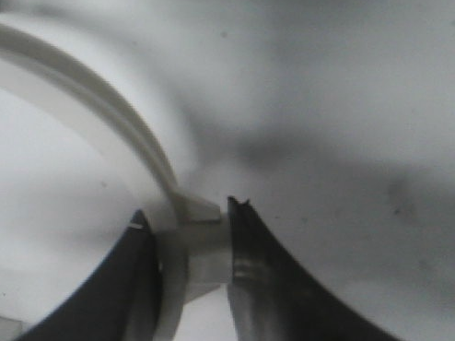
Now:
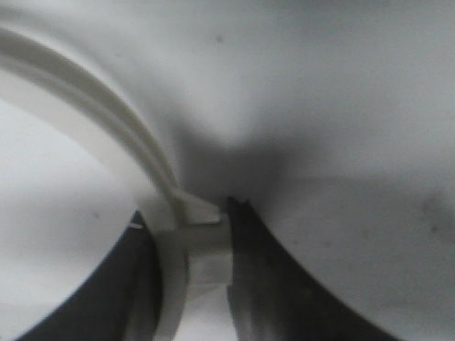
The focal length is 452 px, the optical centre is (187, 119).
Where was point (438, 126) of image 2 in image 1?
[404, 122]
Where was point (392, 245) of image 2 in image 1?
[361, 224]
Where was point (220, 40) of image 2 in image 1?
[226, 37]
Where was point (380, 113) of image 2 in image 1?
[357, 109]
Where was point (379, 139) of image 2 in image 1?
[355, 131]
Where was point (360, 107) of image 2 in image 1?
[340, 102]
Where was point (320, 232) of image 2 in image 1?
[301, 210]
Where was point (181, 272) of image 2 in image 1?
moved
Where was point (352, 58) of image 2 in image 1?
[336, 60]
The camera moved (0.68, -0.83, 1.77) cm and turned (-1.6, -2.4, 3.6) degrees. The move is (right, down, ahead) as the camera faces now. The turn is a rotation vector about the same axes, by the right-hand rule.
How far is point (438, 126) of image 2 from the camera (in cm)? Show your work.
Match in image 1: (404, 122)
Lens distortion: small
With the camera's turn undone = (404, 122) rotated by (1.6, 2.4, -3.6) degrees = (427, 95)
Parallax in y = 95 - 126 = -31 px
Pixels from centre = 95 - 119 = -24 px
Depth = (focal length · move down - pixels from centre · move ahead) / parallax = (452 · (-0.83) - (-24) · 1.77) / (-31) = (-375.16 - (-42.48)) / (-31) = -332.68 / (-31) = 10.7 cm
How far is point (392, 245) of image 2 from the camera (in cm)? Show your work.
Match in image 1: (361, 224)
Lens distortion: small
With the camera's turn undone = (361, 224) rotated by (1.6, 2.4, -3.6) degrees = (388, 201)
Parallax in y = 201 - 245 = -44 px
Pixels from centre = 201 - 119 = 82 px
Depth = (focal length · move down - pixels from centre · move ahead) / parallax = (452 · (-0.83) - 82 · 1.77) / (-44) = (-375.16 - 145.14) / (-44) = -520.3 / (-44) = 11.8 cm
